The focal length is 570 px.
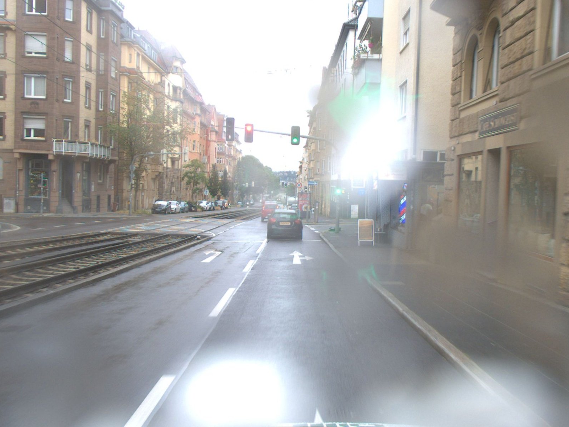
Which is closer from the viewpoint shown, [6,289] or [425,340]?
[425,340]

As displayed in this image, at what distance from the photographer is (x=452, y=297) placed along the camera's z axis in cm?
974

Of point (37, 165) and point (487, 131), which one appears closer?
point (487, 131)

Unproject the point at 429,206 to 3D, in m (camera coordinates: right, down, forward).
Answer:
(5.86, -0.28, 22.94)

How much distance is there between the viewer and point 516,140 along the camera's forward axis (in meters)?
11.2

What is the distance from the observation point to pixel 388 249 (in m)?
21.6

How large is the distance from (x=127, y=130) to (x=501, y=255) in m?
47.8

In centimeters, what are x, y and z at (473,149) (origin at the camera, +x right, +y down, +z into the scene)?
(459, -147, 1376)

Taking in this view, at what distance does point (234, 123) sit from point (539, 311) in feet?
86.4

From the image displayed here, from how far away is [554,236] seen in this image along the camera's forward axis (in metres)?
9.80

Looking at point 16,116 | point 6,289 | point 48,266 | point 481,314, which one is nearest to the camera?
point 481,314

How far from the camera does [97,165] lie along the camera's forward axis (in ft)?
181

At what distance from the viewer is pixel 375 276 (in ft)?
42.4

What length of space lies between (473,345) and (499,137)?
7068 millimetres

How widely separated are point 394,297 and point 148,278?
5.82m

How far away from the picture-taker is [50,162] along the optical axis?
48.5 m

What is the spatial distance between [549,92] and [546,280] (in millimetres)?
3136

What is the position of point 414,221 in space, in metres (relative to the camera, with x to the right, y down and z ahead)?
(4.93, 0.30, 21.64)

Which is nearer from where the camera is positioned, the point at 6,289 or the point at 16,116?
the point at 6,289

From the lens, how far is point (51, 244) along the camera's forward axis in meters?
22.6

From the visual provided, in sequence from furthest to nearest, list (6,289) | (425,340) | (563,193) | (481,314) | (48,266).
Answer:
(48,266), (6,289), (563,193), (481,314), (425,340)

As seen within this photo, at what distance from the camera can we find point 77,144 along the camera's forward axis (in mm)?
48815

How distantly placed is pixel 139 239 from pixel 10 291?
17157mm
